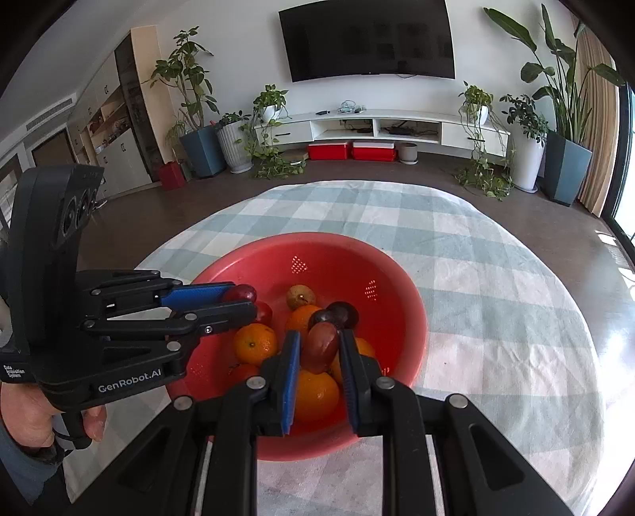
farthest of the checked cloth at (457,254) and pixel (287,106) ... pixel (287,106)
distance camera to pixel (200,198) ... 1.9 m
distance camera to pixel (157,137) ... 2.1 m
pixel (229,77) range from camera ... 1.7 m
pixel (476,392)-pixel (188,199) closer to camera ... pixel (476,392)
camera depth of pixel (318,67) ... 1.5 m
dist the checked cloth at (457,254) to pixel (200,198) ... 2.1 m
